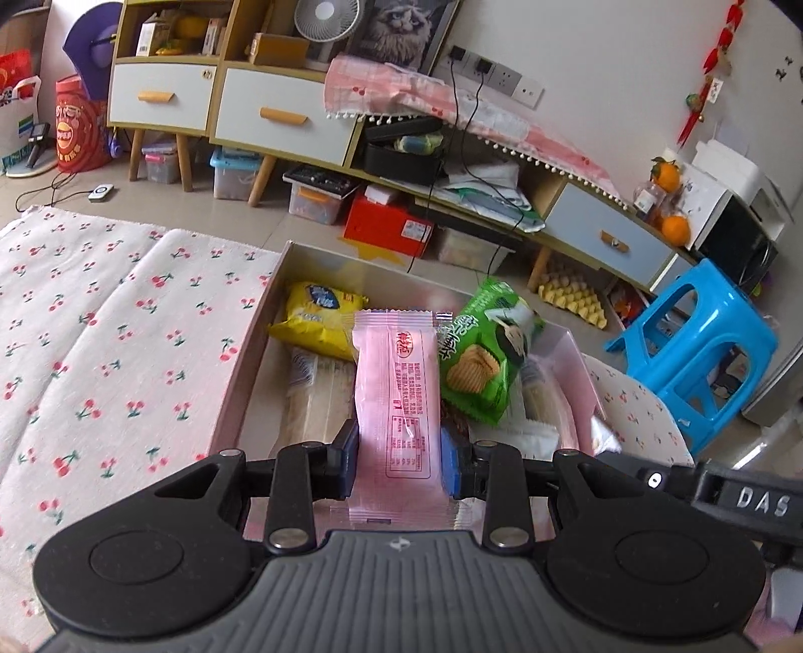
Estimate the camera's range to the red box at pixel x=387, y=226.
roughly 94.6 centimetres
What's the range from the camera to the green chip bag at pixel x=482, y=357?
roughly 19.1 centimetres
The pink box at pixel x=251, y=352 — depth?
roughly 18.8 centimetres
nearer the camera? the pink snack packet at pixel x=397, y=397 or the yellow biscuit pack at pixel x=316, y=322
the pink snack packet
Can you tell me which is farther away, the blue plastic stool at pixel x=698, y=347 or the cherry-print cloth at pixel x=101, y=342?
the blue plastic stool
